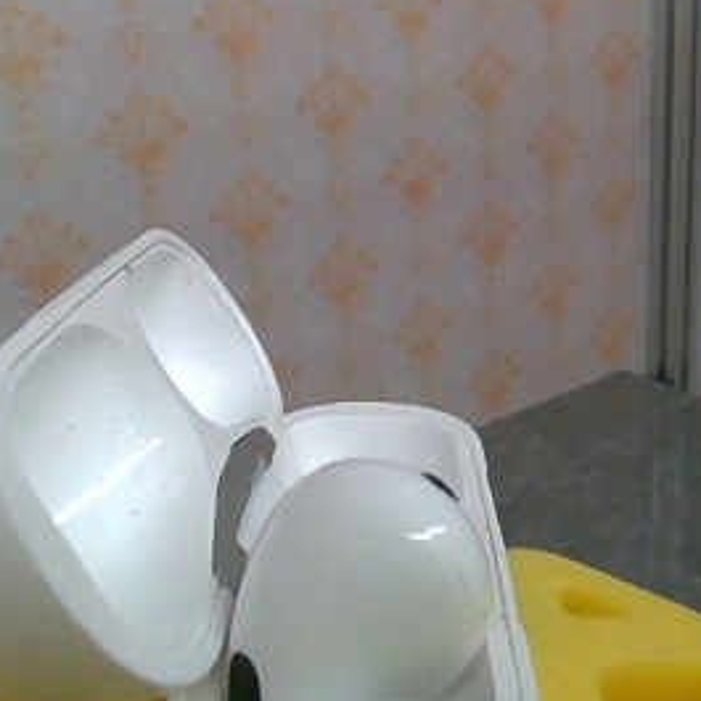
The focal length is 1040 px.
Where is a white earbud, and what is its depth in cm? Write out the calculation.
Pixel: (366, 591)
Edges: (234, 612), (493, 612)
Apparent size = 493 - 234 = 259 px
Actual size ~ 1.6 cm
Depth = focal length * actual size / apparent size = 1040 * 1.6 / 259 = 6.4 cm
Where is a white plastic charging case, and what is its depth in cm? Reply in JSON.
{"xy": [48, 506], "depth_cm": 5.8}
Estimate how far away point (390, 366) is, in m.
0.791
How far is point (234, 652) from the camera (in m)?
0.064
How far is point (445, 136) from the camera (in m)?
0.783
